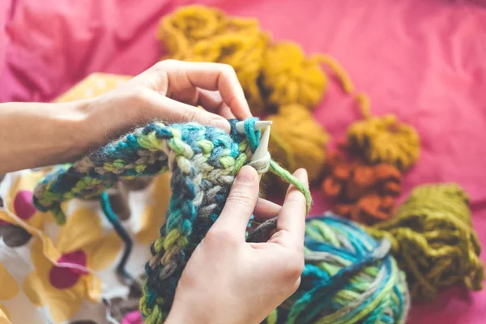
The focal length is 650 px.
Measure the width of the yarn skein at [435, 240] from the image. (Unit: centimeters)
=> roughly 8 centimetres
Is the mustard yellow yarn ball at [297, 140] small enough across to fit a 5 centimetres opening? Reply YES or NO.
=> NO
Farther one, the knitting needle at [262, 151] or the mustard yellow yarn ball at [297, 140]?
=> the mustard yellow yarn ball
